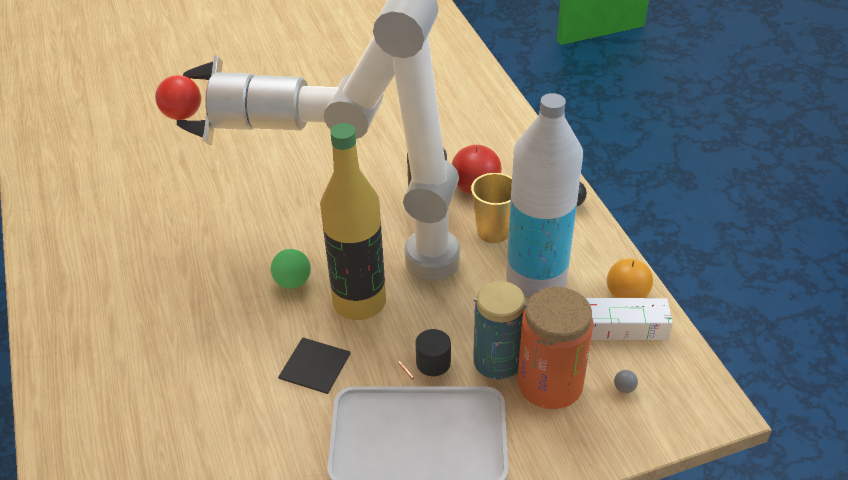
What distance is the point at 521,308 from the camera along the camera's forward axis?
116.3cm

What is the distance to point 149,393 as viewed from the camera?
1.24m

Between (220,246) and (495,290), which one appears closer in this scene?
(495,290)

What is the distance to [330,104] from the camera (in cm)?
123.5

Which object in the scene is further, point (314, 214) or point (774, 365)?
point (774, 365)

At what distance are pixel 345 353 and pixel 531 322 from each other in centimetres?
28.2

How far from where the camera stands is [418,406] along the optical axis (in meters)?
1.21

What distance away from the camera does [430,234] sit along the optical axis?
1.33m

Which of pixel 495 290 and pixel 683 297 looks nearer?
pixel 495 290

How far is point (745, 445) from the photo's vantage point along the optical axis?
1187 mm

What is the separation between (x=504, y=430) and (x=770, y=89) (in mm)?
2348

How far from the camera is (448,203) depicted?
1.27 metres

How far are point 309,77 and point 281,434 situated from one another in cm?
77.5

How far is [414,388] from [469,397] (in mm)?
71

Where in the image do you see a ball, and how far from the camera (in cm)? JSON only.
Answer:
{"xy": [290, 268], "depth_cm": 132.7}

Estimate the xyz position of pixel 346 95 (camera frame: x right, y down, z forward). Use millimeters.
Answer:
(-100, -187, 1232)

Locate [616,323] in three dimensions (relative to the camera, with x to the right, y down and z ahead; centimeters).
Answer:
(25.5, 11.1, 126.3)

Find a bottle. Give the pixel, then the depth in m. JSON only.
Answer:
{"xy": [352, 233], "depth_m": 1.205}

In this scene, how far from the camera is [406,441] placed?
3.854ft
